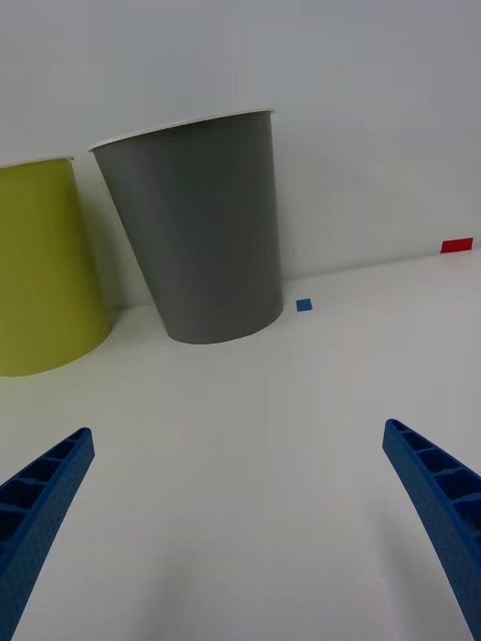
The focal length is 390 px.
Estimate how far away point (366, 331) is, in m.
0.42
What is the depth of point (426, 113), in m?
0.51
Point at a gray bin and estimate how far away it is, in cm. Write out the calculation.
Location: (202, 221)
Edge pixels: (180, 125), (223, 340)
Apparent size = √((223 - 180)² + (340 - 125)²) = 219 px
Actual size ≈ 22.7 cm
Depth = focal length × actual size / apparent size = 390 × 22.7 / 219 = 40.4 cm
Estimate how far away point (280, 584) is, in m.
0.20
